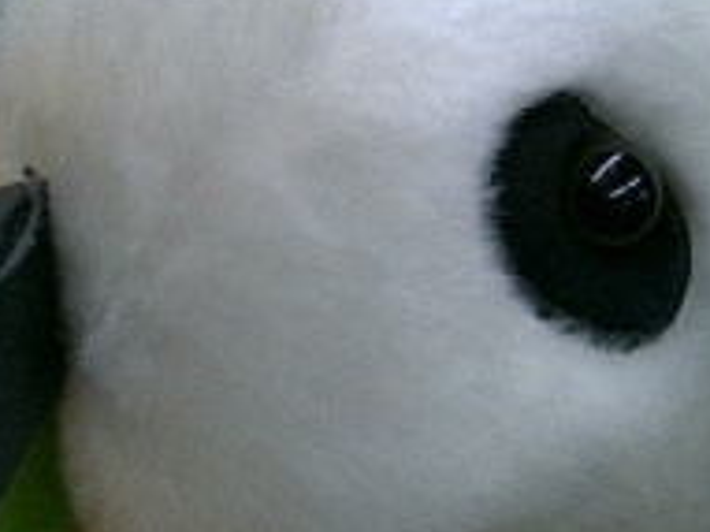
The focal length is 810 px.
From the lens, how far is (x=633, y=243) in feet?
0.255

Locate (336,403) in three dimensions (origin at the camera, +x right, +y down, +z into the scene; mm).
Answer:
(-2, 13, 76)

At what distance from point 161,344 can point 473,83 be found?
0.138 ft

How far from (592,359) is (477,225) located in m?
0.016

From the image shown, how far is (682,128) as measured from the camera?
78mm

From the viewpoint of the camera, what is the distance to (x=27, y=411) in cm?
8.4

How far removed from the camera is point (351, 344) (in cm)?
7.5

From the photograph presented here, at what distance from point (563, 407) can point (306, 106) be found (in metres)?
0.038

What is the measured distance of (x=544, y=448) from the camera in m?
0.075

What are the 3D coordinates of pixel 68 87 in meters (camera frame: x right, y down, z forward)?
(-0.033, -0.021, 0.089)

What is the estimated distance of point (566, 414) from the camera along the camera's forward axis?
0.076 m

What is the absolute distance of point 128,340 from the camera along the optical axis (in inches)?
3.43

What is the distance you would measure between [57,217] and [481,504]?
5.6cm

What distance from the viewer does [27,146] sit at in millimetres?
95

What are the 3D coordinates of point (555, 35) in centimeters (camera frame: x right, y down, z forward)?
(2.0, -2.3, 8.0)

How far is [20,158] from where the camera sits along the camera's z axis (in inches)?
3.78

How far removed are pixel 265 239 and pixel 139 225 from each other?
1.7 centimetres
